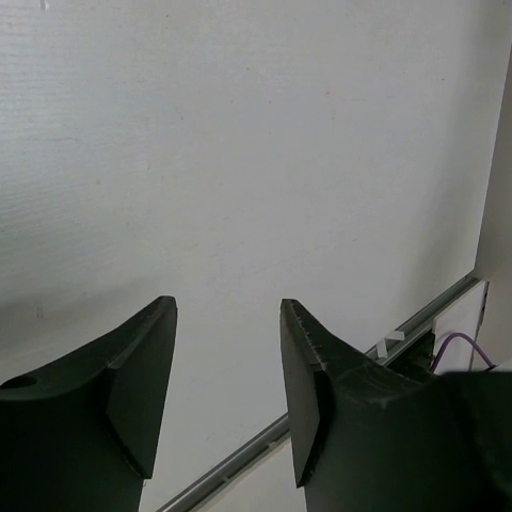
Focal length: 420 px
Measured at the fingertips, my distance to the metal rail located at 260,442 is 0.307 m.
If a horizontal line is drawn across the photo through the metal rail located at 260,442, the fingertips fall above it.
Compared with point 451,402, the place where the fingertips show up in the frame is higher.
